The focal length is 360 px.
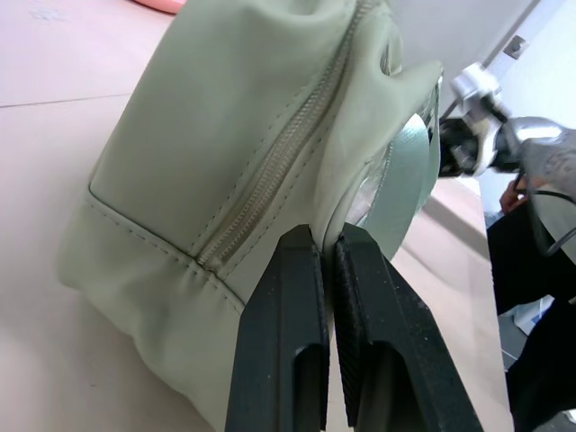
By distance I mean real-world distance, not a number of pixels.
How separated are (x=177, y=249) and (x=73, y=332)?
6.6 centimetres

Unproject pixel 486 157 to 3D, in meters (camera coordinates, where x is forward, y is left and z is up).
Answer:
(0.353, -0.199, 0.060)

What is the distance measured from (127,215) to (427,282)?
28.7 cm

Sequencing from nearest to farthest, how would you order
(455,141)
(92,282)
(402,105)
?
(402,105) < (92,282) < (455,141)

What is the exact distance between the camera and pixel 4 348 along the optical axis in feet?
0.419

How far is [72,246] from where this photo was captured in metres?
0.130

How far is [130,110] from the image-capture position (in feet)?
0.350

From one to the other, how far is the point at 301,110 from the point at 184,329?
8.1 cm

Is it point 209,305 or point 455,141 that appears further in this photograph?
point 455,141

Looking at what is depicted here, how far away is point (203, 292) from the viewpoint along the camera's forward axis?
114mm

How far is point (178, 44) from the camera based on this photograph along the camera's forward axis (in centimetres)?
10.1

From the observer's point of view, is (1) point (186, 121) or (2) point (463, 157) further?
(2) point (463, 157)

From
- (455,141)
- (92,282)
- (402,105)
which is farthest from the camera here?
(455,141)

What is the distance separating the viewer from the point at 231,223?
0.358 ft

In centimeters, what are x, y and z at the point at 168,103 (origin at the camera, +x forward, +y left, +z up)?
(10.4, 3.5, 3.4)

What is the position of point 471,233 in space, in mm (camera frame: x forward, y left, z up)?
(477, -248, -22)

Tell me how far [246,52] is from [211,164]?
3.3 centimetres

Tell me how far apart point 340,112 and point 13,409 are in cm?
14.4

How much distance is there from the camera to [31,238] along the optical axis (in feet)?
0.524

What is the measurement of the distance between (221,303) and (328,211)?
51 mm

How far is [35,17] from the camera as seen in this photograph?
316 mm

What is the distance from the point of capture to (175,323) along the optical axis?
0.121 metres
